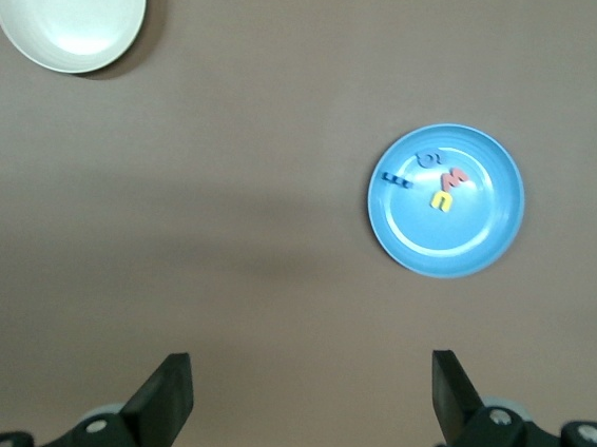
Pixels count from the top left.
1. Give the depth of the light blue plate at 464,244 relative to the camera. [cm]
approx. 54.2 cm
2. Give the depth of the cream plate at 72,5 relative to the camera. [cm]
approx. 53.7 cm
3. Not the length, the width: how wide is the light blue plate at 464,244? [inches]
approx. 7.9 in
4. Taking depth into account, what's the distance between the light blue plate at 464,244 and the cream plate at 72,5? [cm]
approx. 61.0 cm
